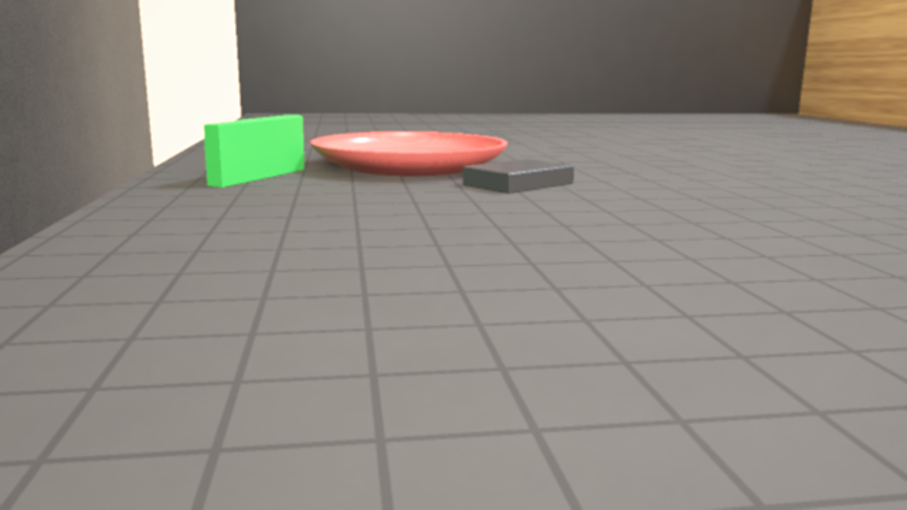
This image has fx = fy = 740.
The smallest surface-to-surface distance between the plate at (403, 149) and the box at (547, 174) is 2.1 cm.
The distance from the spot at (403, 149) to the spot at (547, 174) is 23.2 cm.
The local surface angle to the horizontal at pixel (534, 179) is 89 degrees.
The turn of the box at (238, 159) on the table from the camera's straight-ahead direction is 23 degrees.
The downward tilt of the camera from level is 15 degrees.
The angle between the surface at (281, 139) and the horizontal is 90 degrees.
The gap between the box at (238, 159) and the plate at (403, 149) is 0.8 cm.
